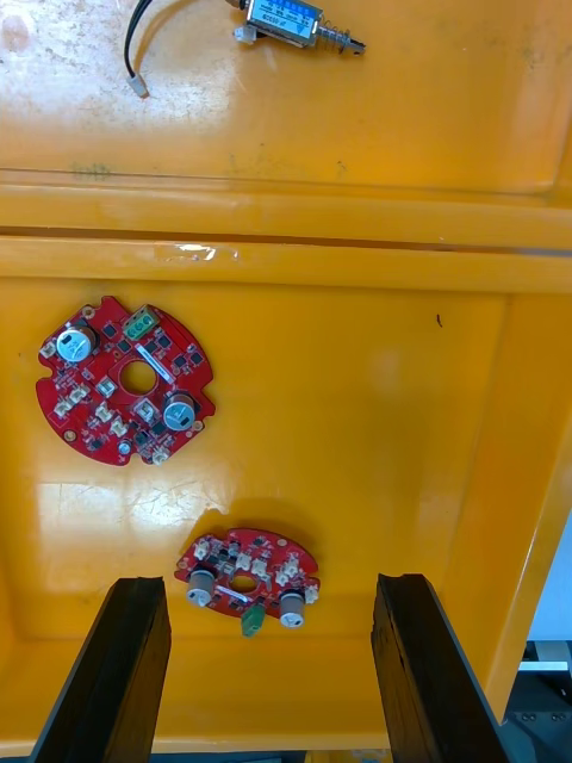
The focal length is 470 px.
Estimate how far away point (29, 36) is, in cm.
20.2
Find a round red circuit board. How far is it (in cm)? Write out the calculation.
Pixel: (92, 407)
Edges: (69, 318), (178, 449)
Apparent size = sqrt((178 - 69)^2 + (449 - 318)^2) = 170 px
True size ≈ 9.1 cm
Distance = focal length * true size / apparent size = 470 * 9.1 / 170 = 25.2 cm
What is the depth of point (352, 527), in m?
0.304
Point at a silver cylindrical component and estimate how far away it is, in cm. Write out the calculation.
Pixel: (291, 608)
Edges: (292, 591), (292, 627)
Apparent size = 627 - 591 = 36 px
True size ≈ 2.3 cm
Distance = focal length * true size / apparent size = 470 * 2.3 / 36 = 30.0 cm
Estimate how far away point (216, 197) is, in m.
0.169
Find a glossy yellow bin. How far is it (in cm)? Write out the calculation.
Pixel: (381, 301)
Edges: (285, 748), (286, 47)
Apparent size = sqrt((286 - 285)^2 + (748 - 47)^2) = 701 px
True size ≈ 38.7 cm
Distance = focal length * true size / apparent size = 470 * 38.7 / 701 = 25.9 cm
